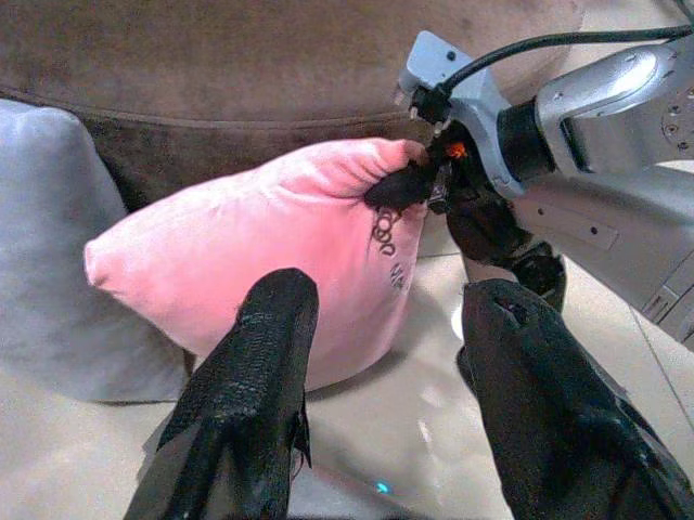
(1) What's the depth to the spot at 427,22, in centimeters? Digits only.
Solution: 37.0
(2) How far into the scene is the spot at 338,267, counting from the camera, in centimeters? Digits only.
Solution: 36.5
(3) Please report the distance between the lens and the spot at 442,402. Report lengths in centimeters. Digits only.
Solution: 60.4
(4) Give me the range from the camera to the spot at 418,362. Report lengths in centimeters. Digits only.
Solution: 62.9
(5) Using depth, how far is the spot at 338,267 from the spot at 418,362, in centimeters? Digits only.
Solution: 31.7
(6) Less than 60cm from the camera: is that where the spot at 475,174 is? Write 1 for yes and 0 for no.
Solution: 1
